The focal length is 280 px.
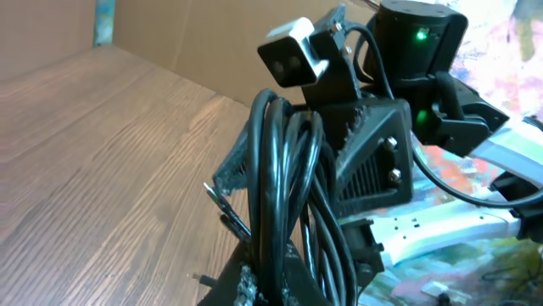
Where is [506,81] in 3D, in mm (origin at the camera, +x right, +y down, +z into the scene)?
(700, -216, 815)

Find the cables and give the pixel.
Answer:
(280, 170)

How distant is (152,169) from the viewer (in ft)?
1.894

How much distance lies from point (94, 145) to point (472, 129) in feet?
2.066

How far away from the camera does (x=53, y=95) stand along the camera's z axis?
615 mm

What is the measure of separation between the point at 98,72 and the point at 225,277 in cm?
85.6

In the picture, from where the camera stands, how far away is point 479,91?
84.2cm

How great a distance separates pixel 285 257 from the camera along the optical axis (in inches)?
3.02

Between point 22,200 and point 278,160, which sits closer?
point 278,160

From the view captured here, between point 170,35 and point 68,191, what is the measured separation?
1.882 ft

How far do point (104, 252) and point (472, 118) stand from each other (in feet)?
1.678

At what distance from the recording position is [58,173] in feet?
1.587

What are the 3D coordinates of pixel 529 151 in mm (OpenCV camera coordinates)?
(296, -2, 314)

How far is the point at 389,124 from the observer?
161 millimetres

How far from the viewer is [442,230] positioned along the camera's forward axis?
1.341ft

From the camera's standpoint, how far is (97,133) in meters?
0.587

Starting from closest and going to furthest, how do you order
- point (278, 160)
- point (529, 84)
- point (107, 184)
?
1. point (278, 160)
2. point (107, 184)
3. point (529, 84)

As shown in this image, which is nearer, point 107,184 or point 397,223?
point 397,223
